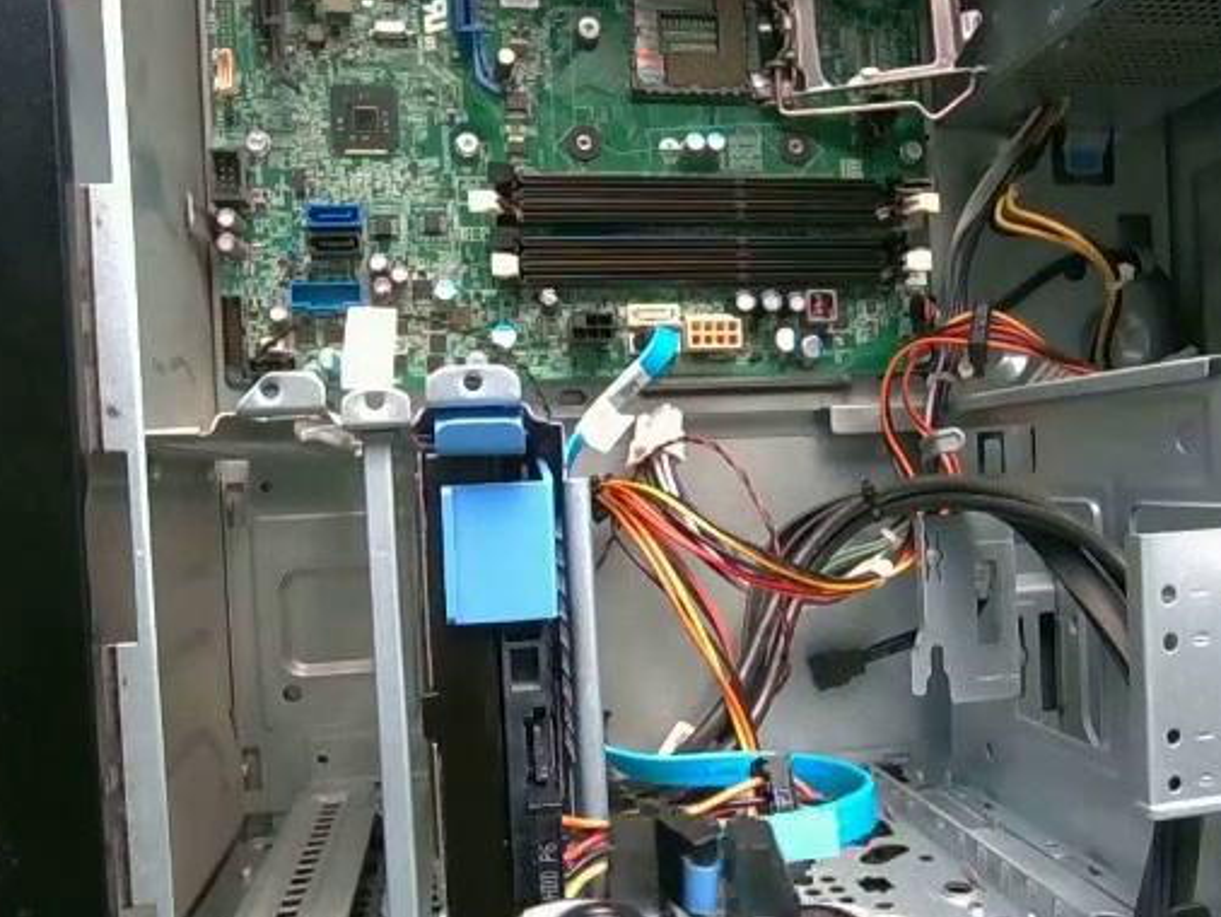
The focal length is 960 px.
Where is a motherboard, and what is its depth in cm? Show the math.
Position in the image: (498, 129)
Edge pixels: (213, 139), (922, 139)
Apparent size = 922 - 213 = 709 px
Real size ≈ 23.9 cm
Depth = focal length * real size / apparent size = 960 * 23.9 / 709 = 32.4 cm
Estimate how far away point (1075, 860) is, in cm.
27.4
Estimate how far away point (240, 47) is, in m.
0.30
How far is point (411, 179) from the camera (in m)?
0.31
